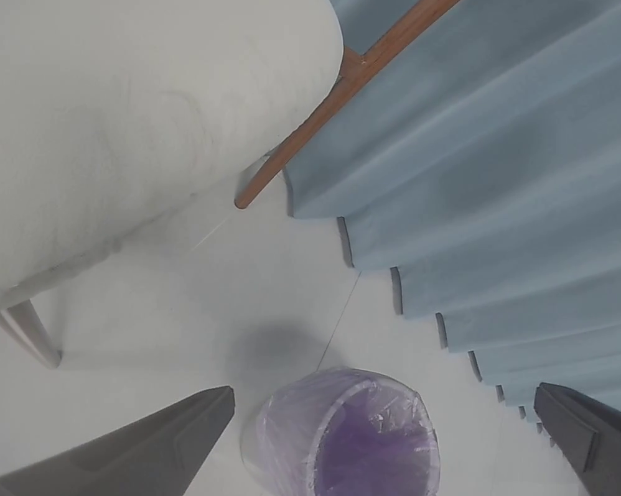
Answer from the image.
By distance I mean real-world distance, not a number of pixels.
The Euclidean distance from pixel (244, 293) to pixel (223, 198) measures 7.4 inches.
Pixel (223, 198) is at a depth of 25.1 inches.
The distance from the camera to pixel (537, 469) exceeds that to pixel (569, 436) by 36.5 inches.
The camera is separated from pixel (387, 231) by 25.5 inches.
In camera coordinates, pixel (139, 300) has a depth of 19.5 inches.
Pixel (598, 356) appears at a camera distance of 23.8 inches.
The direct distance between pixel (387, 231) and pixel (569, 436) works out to 23.7 inches.
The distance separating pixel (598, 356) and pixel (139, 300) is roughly 40.7 inches.
